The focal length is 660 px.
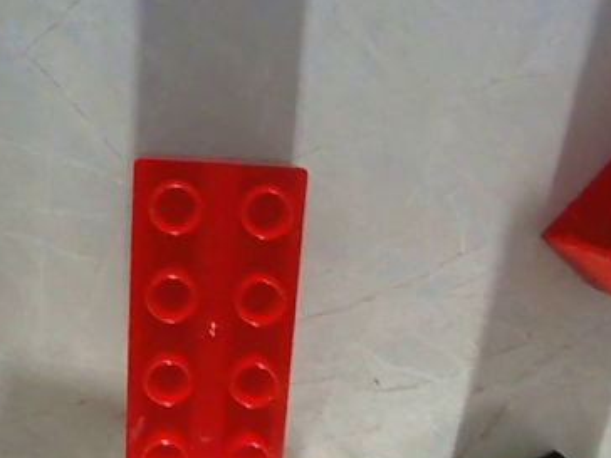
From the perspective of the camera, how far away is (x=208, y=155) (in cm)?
13.6

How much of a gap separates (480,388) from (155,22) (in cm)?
10.8

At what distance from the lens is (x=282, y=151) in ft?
0.455

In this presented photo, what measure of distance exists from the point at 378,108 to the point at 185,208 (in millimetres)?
49

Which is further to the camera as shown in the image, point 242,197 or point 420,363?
point 420,363

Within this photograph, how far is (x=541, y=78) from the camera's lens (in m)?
0.147

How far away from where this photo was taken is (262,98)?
136 mm

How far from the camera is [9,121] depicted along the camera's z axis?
0.416 feet

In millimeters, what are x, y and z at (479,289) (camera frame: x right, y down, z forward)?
(39, 14, 152)

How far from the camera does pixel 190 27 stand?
13.1 centimetres

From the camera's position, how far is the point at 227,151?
0.136 metres

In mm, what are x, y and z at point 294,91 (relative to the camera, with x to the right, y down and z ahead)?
(-2, -28, 137)

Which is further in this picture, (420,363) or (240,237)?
(420,363)

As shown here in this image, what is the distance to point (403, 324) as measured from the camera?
15.0 cm

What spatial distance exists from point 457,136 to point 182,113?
58 mm

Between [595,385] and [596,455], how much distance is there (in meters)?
0.019

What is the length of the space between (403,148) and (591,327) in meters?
0.063

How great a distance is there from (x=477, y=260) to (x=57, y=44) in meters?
0.099

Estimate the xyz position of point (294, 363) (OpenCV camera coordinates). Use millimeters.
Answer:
(-2, 30, 146)

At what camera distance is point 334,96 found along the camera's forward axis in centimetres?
13.9
